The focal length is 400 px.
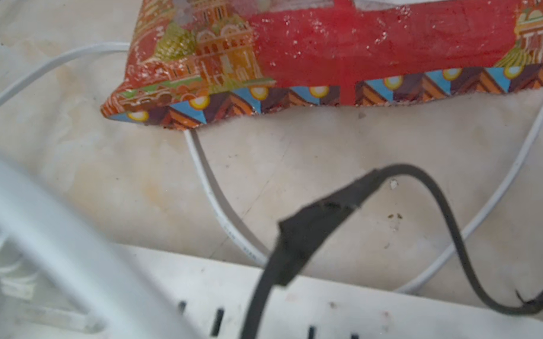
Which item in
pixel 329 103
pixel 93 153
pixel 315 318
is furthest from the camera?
pixel 93 153

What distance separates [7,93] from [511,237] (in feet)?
0.787

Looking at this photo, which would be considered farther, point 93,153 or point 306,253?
point 93,153

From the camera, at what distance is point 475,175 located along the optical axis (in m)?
0.159

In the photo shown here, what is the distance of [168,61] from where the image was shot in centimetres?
16.2

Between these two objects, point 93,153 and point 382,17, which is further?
point 93,153

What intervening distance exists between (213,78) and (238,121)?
0.030 meters

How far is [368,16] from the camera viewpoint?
14.6 centimetres

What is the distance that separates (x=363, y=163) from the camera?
0.169m

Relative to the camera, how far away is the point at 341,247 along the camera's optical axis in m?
0.155

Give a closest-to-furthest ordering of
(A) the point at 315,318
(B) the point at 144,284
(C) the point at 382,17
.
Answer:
1. (B) the point at 144,284
2. (A) the point at 315,318
3. (C) the point at 382,17

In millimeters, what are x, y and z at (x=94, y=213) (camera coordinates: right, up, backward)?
(-73, -17, -180)

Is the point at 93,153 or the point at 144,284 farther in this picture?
the point at 93,153

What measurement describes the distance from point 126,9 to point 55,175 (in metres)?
0.099

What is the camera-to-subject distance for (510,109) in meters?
0.169

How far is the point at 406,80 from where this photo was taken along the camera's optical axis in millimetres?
158

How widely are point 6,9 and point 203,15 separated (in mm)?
159

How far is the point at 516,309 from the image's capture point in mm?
133

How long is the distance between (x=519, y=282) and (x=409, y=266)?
4.0 centimetres

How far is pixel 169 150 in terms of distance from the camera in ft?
0.617

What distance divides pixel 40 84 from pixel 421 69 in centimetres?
19.0

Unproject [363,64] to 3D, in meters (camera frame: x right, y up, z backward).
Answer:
(0.038, 0.039, -0.154)

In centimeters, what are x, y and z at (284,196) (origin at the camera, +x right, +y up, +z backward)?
(0.6, -1.0, -16.8)
